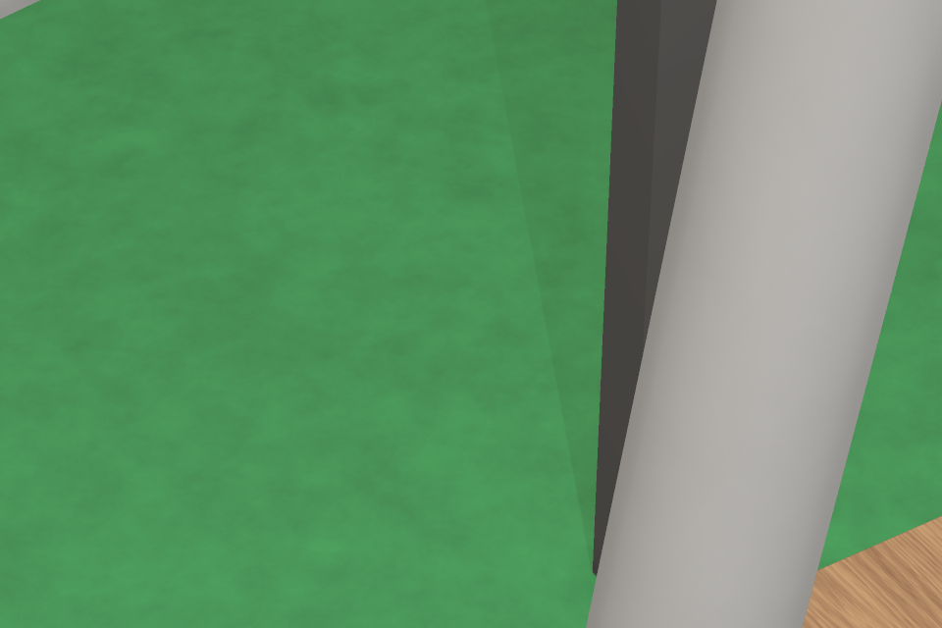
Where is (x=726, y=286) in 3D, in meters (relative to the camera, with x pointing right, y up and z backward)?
(0.086, 0.009, -1.129)

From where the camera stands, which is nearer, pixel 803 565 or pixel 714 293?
pixel 714 293

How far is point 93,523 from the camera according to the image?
9.776ft

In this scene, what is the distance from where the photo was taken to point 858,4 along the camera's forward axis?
1050 mm

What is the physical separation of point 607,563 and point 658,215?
1.40 metres

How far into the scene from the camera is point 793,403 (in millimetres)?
1152

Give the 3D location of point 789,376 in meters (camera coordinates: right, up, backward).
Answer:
(0.109, -0.021, -1.144)

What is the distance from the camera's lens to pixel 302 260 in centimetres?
328.2

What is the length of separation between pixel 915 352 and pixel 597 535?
447 mm

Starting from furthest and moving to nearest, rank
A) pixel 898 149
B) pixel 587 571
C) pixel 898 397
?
1. pixel 898 397
2. pixel 587 571
3. pixel 898 149

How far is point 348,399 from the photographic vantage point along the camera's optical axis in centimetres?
311.7

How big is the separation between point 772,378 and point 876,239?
0.209ft

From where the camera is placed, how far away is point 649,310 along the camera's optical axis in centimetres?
268.9

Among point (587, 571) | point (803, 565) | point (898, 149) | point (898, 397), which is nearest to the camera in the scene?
point (898, 149)

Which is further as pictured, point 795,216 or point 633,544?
point 633,544

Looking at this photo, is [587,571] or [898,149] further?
[587,571]

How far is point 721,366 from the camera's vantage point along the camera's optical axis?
1.15 metres

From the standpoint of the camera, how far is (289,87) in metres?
3.51

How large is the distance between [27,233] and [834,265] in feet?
7.44

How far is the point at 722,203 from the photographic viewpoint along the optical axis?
3.657ft

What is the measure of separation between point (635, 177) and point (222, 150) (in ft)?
2.91

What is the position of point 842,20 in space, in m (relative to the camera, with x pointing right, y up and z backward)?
(0.117, 0.093, -1.054)

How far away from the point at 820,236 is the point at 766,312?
36mm
